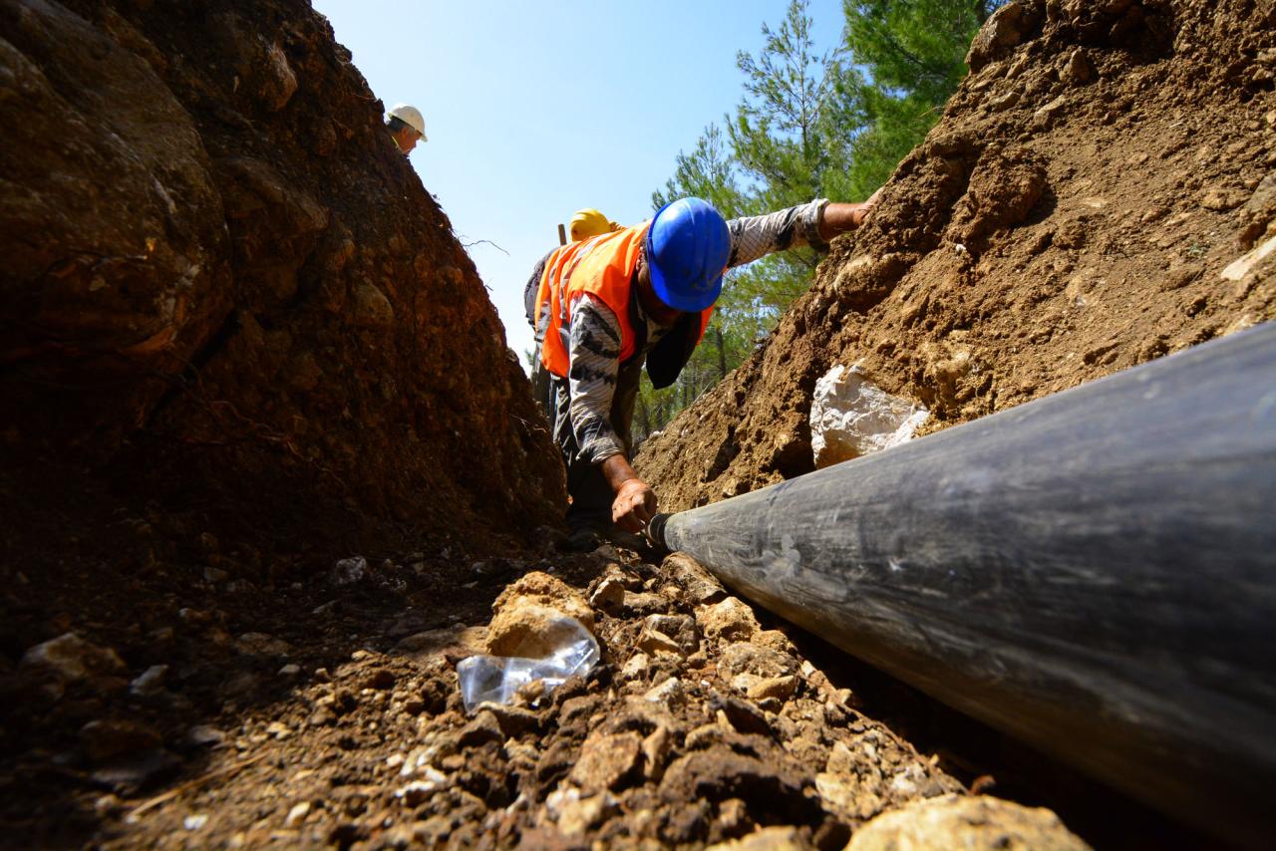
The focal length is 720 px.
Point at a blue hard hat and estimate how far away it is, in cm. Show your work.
Position in the image: (688, 254)
Endpoints: (687, 312), (688, 198)
Apparent size = √((688 − 687)² + (312 − 198)²) = 114 px
True size ≈ 25.9 cm
Depth = focal length × true size / apparent size = 720 × 25.9 / 114 = 163.6 cm
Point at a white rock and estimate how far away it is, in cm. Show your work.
Position in the image: (857, 418)
Endpoints: (810, 418), (929, 415)
Apparent size = √((929 − 810)² + (418 − 415)²) = 119 px
True size ≈ 26.4 cm
Depth = focal length × true size / apparent size = 720 × 26.4 / 119 = 159.7 cm
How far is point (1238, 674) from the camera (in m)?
0.54
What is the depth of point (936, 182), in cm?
165.3
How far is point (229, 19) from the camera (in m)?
1.52
